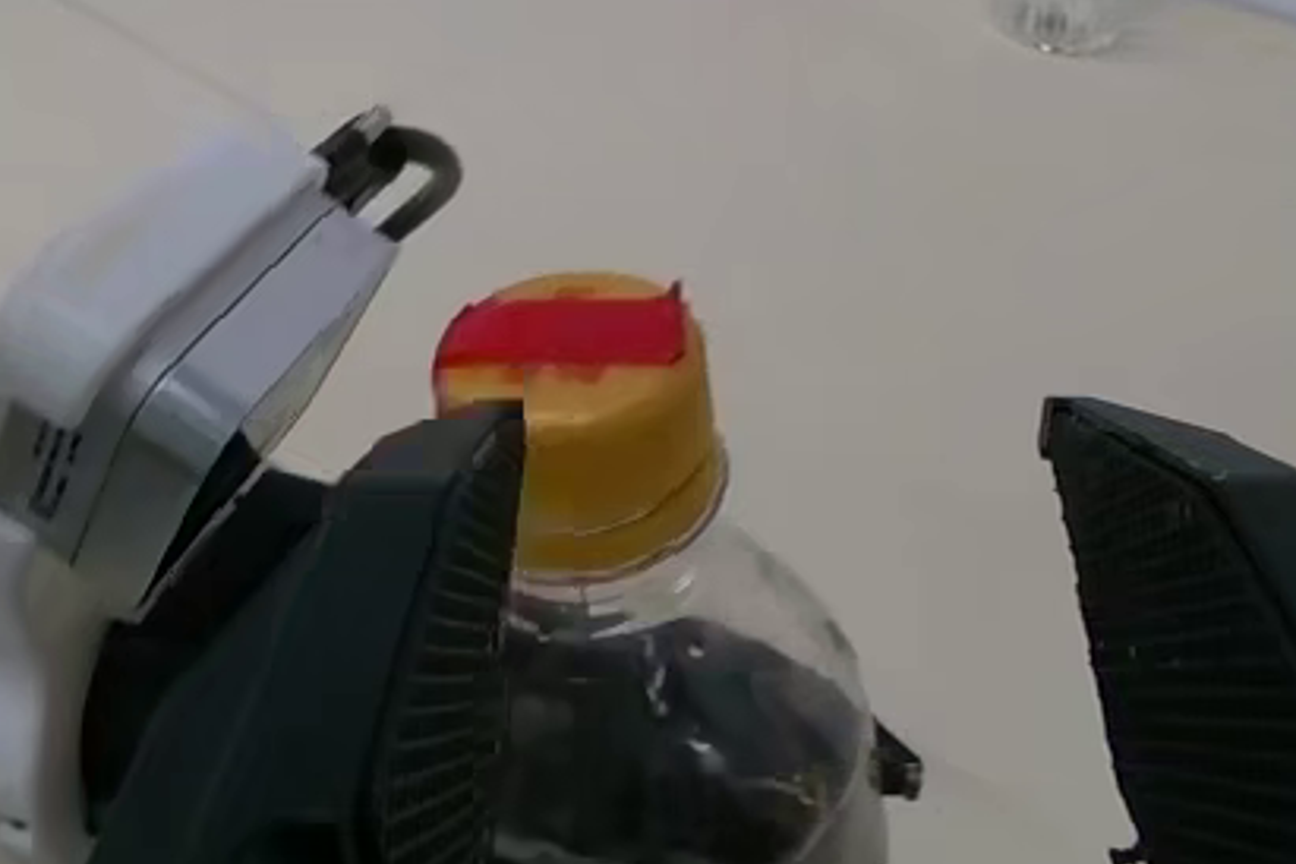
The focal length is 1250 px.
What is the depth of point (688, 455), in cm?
12.1
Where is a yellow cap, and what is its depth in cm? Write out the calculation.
Pixel: (594, 351)
Edges: (524, 280), (659, 551)
Size in the image = √((659 - 524)² + (551 - 280)²) = 303 px
Real size ≈ 3.2 cm
Depth = focal length · real size / size in the image = 1250 · 3.2 / 303 = 13.2 cm
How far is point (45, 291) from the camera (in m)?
0.123
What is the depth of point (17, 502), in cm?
13.5
